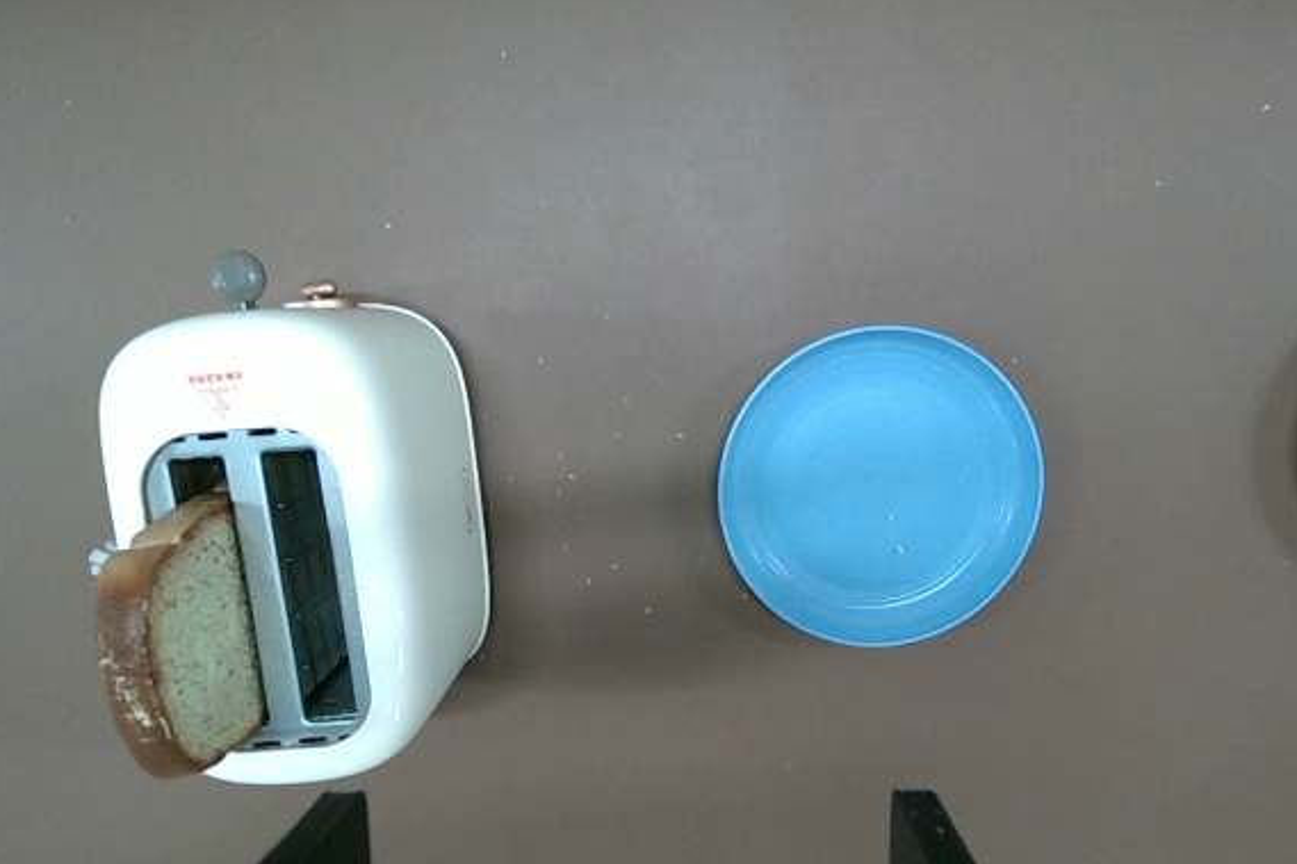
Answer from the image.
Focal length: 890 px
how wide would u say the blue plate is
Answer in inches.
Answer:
Around 7.8 inches, I'd say.
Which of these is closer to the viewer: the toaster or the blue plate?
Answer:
the toaster
